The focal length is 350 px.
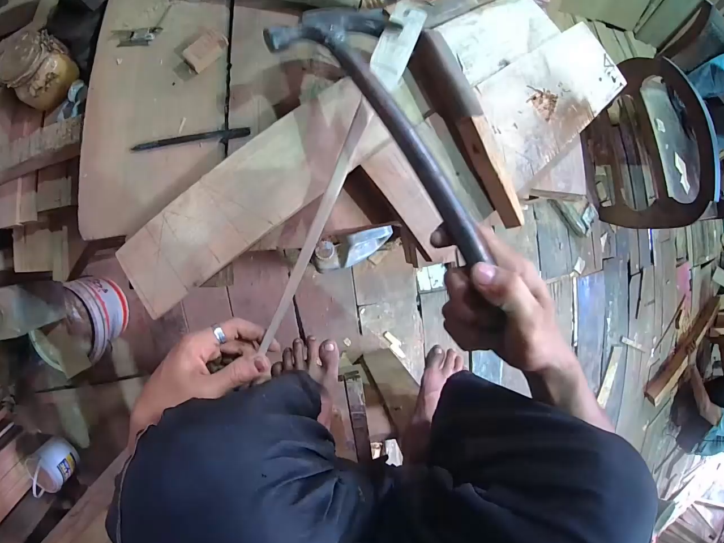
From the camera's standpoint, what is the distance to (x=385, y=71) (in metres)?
0.29

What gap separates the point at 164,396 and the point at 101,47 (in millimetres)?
440

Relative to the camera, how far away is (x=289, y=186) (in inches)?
12.60

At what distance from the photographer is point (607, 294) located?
3.813 feet

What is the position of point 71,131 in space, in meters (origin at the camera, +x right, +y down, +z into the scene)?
(-0.385, -0.196, 0.322)

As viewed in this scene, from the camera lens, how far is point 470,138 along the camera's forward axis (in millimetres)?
318

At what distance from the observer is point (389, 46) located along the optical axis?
285 mm

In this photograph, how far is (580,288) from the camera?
1.15 metres

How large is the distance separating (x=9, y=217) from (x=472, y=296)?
688mm

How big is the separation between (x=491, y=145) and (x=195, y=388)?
35.6cm

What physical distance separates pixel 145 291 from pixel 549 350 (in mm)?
367

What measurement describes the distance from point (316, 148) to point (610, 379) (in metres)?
1.52

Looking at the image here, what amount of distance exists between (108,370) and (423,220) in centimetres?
117.0

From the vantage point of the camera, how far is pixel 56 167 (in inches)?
14.89

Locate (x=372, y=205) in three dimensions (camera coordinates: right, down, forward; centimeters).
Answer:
(1.1, -6.5, 34.8)

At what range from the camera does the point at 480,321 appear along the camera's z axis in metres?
0.25

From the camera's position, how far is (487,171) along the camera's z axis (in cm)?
32.3

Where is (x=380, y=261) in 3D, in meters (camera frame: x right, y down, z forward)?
(0.055, -0.029, 1.043)
